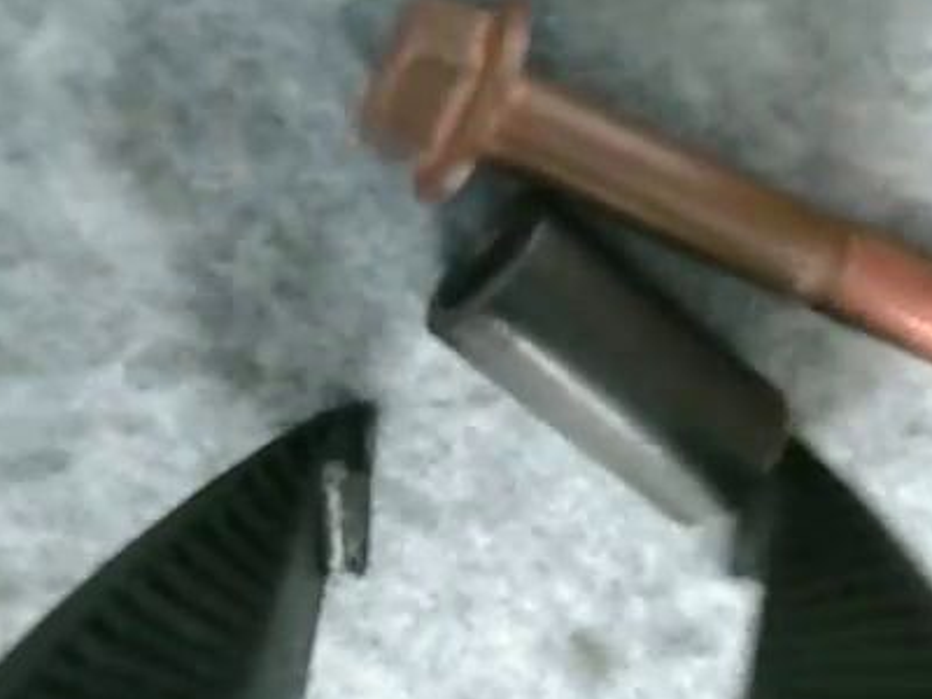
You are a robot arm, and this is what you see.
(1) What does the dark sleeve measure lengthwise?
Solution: Approximately 0.036 metres.
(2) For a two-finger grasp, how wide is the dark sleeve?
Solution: Maybe 0.016 metres.
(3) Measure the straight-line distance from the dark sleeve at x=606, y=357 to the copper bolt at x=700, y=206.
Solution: I get 0.016 metres.
